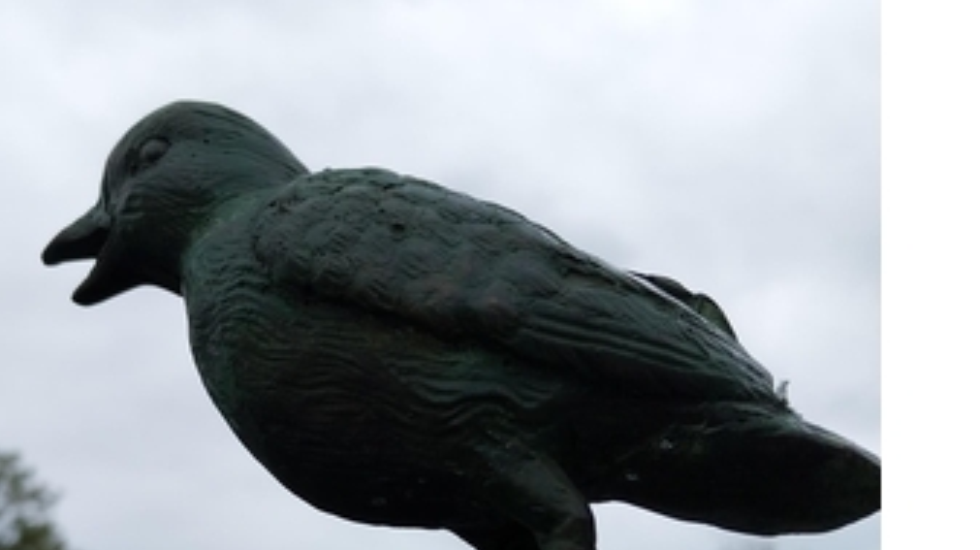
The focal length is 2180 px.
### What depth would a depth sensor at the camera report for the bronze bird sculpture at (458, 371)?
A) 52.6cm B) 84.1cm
A)

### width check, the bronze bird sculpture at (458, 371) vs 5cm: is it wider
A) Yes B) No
A)

